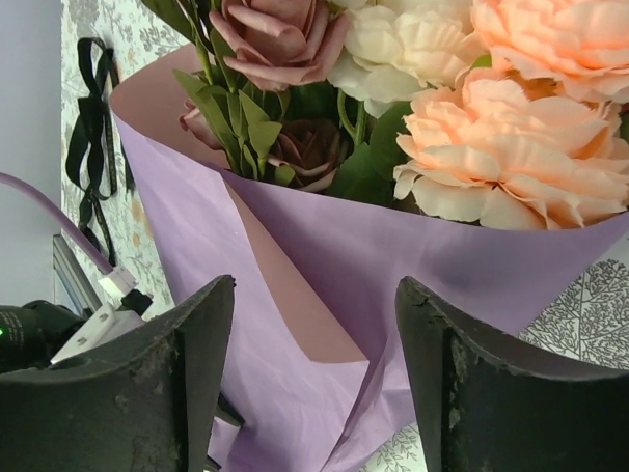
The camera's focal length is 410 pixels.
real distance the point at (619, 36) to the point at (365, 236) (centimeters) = 10.5
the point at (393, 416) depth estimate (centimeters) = 20.4
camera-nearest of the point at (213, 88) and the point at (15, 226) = point at (213, 88)
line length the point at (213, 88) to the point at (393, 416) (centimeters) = 18.2
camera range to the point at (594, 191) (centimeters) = 12.0
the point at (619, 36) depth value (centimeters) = 10.8
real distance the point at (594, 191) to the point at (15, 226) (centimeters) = 91.4
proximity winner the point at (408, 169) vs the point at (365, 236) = point at (408, 169)
